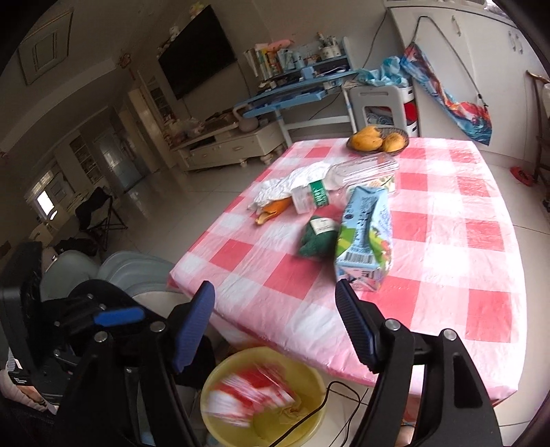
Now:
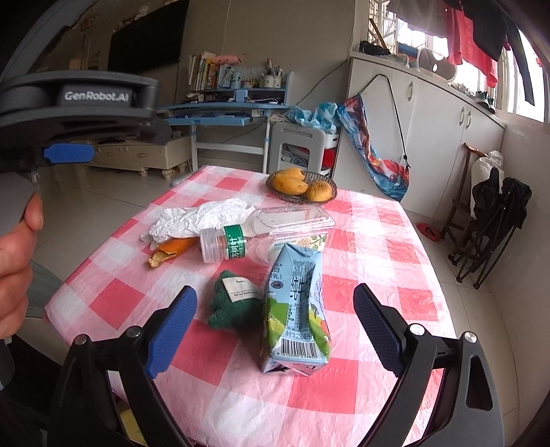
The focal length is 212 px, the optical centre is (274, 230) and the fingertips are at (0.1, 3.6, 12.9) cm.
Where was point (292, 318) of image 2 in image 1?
[358, 238]
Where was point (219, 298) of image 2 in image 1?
[307, 234]
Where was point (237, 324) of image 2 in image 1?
[320, 250]
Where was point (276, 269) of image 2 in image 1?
[349, 206]
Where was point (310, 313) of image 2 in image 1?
[371, 233]
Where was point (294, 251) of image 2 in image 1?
[363, 191]
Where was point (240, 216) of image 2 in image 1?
[323, 174]
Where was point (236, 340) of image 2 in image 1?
[321, 265]
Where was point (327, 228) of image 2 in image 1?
[391, 169]
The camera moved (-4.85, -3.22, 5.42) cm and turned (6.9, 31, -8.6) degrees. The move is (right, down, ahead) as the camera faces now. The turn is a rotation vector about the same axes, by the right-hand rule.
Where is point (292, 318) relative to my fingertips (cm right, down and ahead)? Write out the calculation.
Match in image 1: (358, 238)
Lens distortion: small
Without the rotation = (358, 238) rotated by (-6.9, -31, 8.6) degrees = (236, 267)
Shift in x = 236 - 292 = -56 px
Pixels from centre = 236 - 274 = -38 px
Depth = (focal length * move right - pixels from centre * move ahead) / shift = (212 * (-4.85) - (-38) * 5.42) / (-56) = (-1028.2 - (-205.96)) / (-56) = -822.24 / (-56) = 14.7 cm
Right of the camera: about 1.3 cm
Down from the camera: about 6.5 cm
From the fingertips = (right, down, depth) - fingertips = (1.3, 6.5, 14.7) - (0.1, 3.6, 12.9) = (1.2, 2.9, 1.8) cm
If I closed now, would that point be between the fingertips? no
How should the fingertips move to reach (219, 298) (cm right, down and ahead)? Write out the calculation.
Match in image 1: (307, 234)
Lens distortion: too large to triangulate
Estimated depth: about 18.4 cm
Right of the camera: about -5.1 cm
Down from the camera: about 6.2 cm
From the fingertips = (right, down, depth) - fingertips = (-5.1, 6.2, 18.4) - (0.1, 3.6, 12.9) = (-5.2, 2.6, 5.5) cm
If I closed now, would that point be between the fingertips? no
